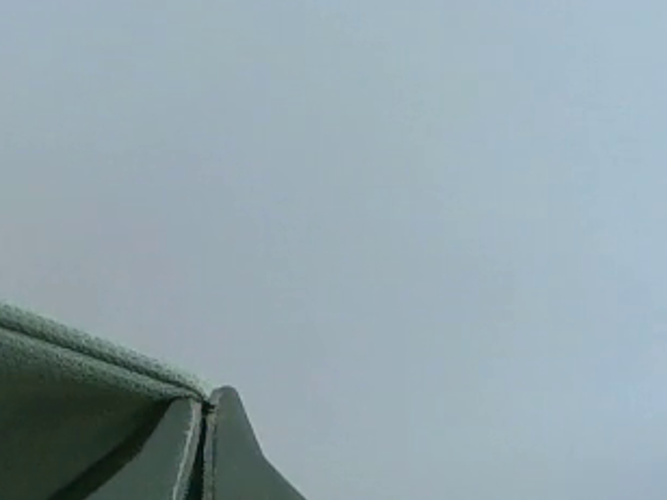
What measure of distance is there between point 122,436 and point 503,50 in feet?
2.293

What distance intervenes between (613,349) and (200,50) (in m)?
0.465

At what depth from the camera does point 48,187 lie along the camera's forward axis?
822mm

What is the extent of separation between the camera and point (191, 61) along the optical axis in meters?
0.807

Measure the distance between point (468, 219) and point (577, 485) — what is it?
0.257m

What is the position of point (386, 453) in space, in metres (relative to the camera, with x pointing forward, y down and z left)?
(0.793, 0.190, -0.048)

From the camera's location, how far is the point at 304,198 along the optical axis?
0.798 m

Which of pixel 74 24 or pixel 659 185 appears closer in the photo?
pixel 659 185

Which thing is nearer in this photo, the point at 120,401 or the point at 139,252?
the point at 120,401

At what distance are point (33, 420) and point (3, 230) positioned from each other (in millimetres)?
752

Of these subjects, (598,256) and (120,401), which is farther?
(598,256)

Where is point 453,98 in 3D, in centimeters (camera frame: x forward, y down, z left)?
(78.3, -13.5, -10.5)

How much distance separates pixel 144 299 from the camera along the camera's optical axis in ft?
2.670

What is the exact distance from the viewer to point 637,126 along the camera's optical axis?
2.513 ft

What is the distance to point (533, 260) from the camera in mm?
778

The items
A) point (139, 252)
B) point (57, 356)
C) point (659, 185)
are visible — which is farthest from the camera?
point (139, 252)

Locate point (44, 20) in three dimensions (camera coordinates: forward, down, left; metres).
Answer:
(0.822, -0.226, 0.285)

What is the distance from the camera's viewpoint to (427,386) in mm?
789

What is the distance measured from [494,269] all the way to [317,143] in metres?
0.197

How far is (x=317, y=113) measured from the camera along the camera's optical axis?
795 millimetres

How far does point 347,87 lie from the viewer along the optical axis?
79.2 centimetres

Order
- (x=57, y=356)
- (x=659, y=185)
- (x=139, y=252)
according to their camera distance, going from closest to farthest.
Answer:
(x=57, y=356) → (x=659, y=185) → (x=139, y=252)

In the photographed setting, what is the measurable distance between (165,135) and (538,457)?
0.456 metres
